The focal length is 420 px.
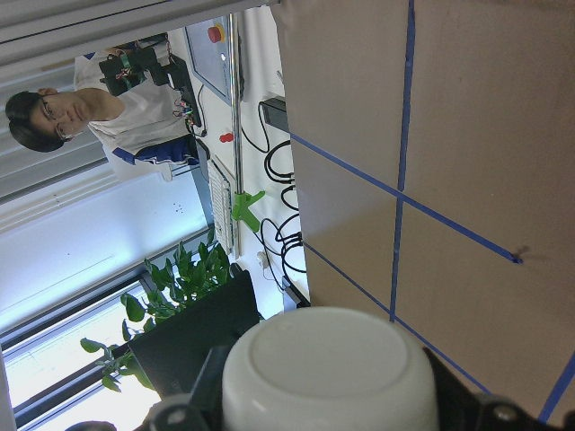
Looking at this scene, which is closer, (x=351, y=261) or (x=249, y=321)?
(x=351, y=261)

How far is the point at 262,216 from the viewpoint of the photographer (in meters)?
1.150

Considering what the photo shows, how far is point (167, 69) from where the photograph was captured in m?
1.145

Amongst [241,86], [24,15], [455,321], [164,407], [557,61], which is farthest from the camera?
[241,86]

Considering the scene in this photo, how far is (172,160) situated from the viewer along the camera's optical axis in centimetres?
159.8

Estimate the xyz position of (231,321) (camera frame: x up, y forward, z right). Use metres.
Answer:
(-0.267, 1.056, -0.147)

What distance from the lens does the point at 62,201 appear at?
10.956ft

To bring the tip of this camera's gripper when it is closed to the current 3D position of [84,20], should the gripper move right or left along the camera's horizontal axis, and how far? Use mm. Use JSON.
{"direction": "left", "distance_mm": 218}

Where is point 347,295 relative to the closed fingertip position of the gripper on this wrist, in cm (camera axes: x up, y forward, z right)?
(-9.3, 62.5, 9.7)

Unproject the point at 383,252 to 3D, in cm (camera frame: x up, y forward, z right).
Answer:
(-5.5, 62.1, 13.9)

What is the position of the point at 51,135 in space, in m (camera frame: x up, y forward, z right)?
(0.250, 1.295, -0.738)

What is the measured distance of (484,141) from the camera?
0.396m

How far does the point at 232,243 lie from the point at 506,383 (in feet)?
3.430

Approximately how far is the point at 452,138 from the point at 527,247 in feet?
0.427

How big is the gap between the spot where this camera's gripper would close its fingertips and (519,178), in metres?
0.313

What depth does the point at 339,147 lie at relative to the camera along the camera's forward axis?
594 mm

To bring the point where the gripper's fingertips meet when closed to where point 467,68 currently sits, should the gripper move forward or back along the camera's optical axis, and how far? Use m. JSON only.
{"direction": "forward", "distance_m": 0.216}

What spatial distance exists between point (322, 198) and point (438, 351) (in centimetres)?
29.3

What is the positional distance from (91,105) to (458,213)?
1.281 metres

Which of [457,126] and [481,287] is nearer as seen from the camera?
[457,126]

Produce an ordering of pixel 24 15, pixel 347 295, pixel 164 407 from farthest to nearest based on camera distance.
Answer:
pixel 347 295
pixel 24 15
pixel 164 407

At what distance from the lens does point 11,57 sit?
396mm

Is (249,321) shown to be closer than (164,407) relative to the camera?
No

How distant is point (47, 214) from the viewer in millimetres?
3311

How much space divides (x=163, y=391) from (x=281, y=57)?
2.789ft

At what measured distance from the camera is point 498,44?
344mm

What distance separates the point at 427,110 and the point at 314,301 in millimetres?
588
